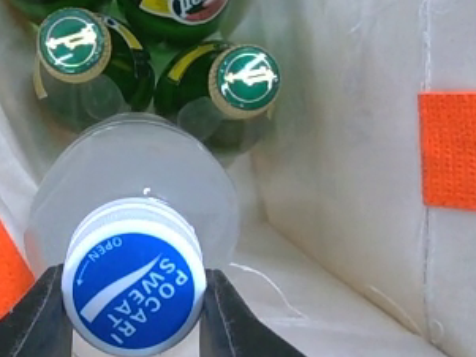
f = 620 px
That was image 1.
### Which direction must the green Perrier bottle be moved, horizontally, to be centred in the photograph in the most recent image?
right

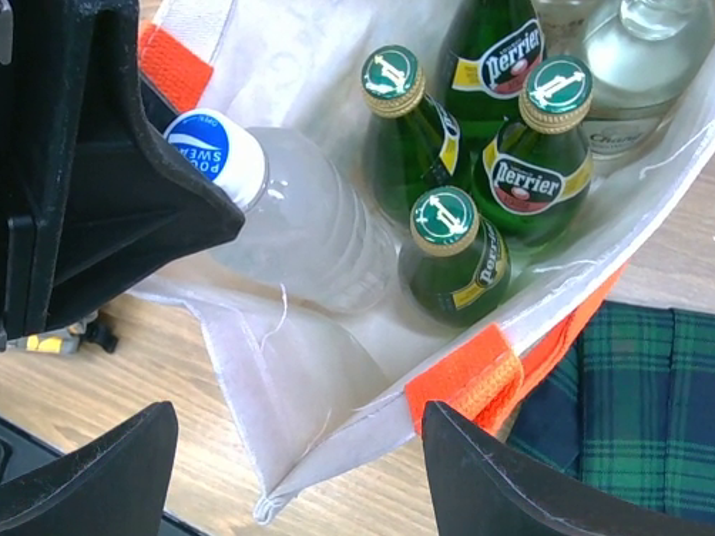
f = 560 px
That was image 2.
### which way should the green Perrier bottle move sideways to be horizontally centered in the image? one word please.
left

